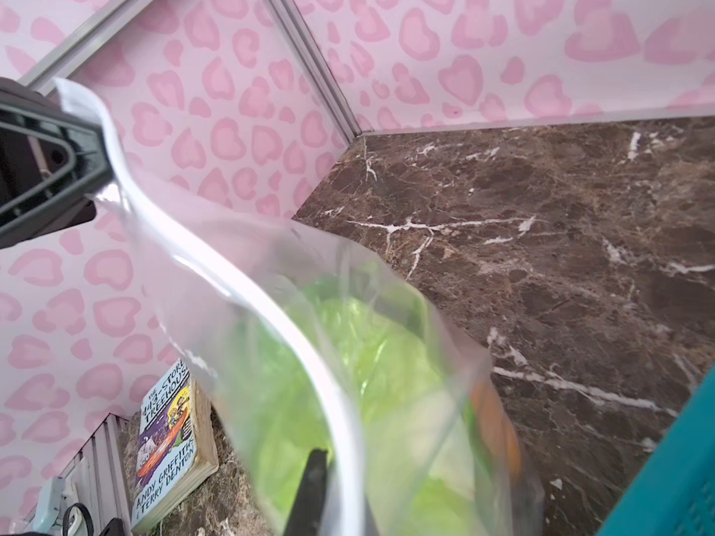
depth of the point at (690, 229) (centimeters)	31.0
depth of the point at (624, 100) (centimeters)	43.3
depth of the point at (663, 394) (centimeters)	25.4
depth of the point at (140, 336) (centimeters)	60.0
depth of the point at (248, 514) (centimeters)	34.6
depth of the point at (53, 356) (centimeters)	52.0
